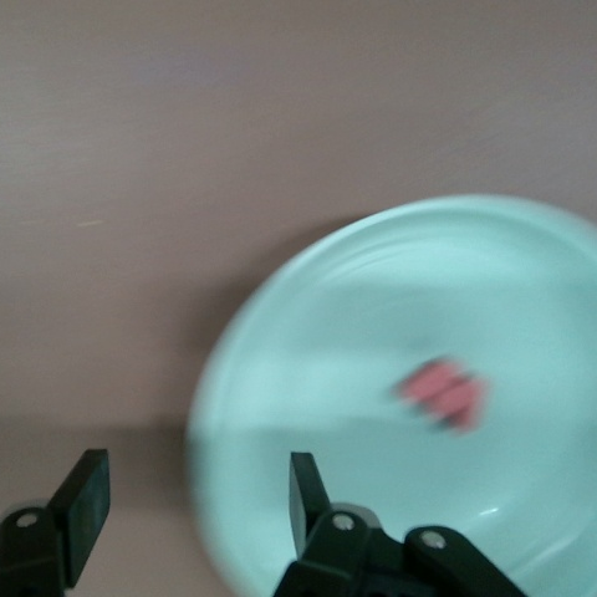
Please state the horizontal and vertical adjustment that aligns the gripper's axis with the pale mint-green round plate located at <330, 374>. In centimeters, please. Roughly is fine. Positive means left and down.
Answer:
-5, -2
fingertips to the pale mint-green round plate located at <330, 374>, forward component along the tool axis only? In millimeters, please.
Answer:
44
